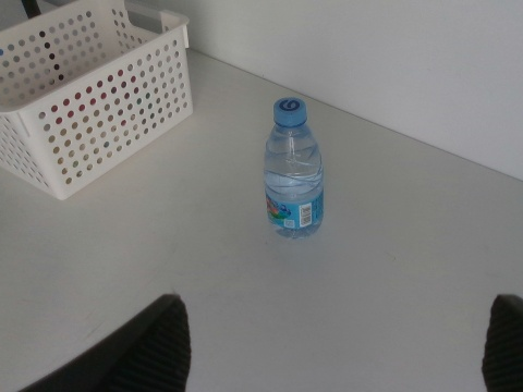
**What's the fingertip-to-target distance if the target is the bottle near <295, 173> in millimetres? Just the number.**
367

